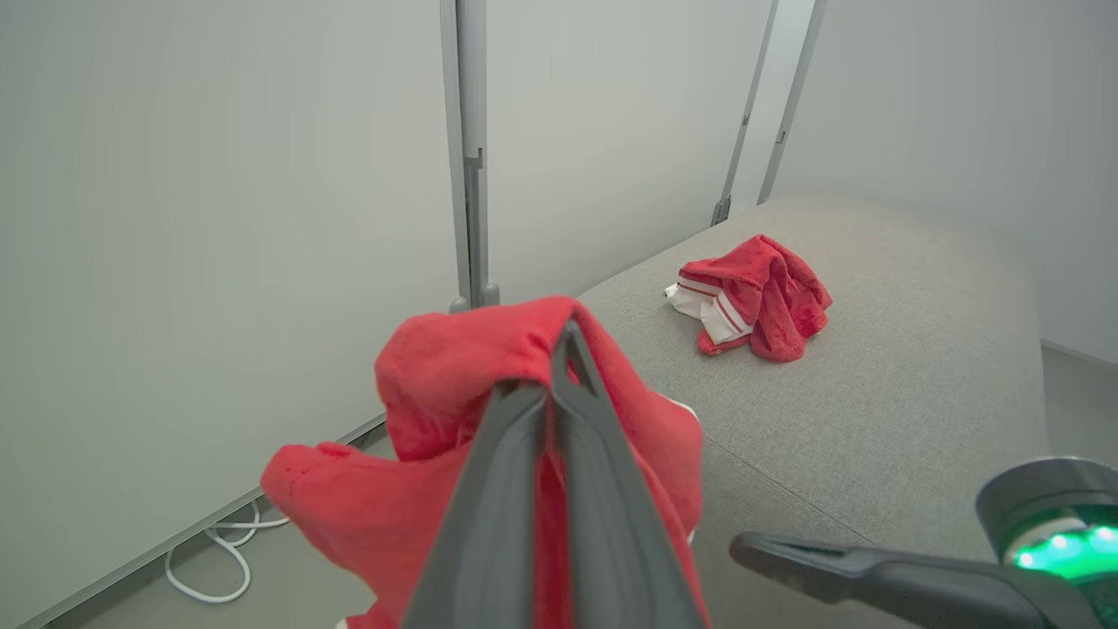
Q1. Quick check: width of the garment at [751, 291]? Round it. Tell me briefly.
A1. Approximately 0.15m.

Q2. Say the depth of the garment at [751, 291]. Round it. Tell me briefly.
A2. About 0.42m from the camera.

